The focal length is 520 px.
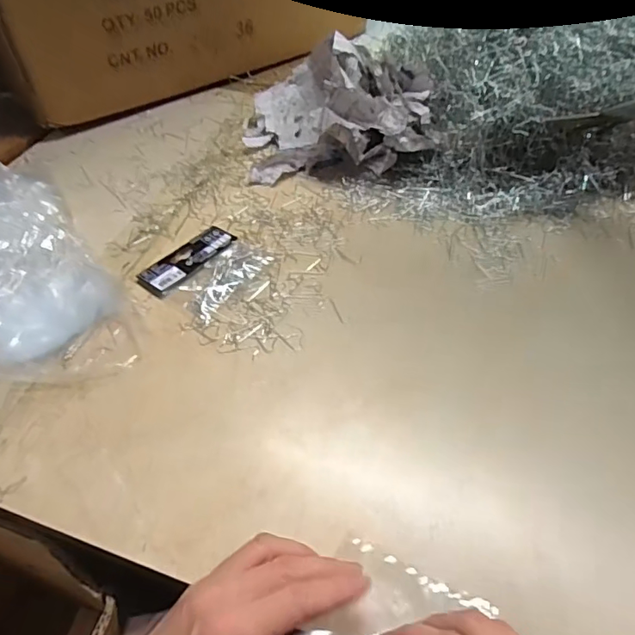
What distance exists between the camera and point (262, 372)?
42.2cm

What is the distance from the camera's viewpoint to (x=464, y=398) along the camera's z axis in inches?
15.71

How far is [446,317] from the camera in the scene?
0.453 meters

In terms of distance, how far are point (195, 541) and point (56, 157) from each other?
0.505m

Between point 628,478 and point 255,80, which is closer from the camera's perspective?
point 628,478

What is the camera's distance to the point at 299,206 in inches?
21.94

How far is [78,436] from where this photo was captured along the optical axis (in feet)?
1.284

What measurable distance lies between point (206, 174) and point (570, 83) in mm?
390

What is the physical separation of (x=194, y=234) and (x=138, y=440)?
0.231 m

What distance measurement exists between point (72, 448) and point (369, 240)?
0.320m

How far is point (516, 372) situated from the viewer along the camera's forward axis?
0.419 metres

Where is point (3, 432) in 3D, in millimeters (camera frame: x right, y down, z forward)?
(-238, 87, 395)

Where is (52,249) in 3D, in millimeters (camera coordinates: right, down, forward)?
(-245, -63, 482)

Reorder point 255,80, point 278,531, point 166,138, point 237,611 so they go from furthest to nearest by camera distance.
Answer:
point 255,80 → point 166,138 → point 278,531 → point 237,611

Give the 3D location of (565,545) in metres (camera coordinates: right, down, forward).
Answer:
(0.158, 0.145, 0.331)

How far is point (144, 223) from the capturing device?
556mm

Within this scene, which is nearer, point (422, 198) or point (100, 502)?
point (100, 502)

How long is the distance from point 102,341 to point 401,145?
35.5cm

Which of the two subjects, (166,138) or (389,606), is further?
(166,138)

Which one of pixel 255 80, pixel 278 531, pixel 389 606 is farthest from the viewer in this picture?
pixel 255 80

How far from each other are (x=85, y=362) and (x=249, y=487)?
0.589ft

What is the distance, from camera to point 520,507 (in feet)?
1.143

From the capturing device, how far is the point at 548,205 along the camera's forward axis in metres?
0.532
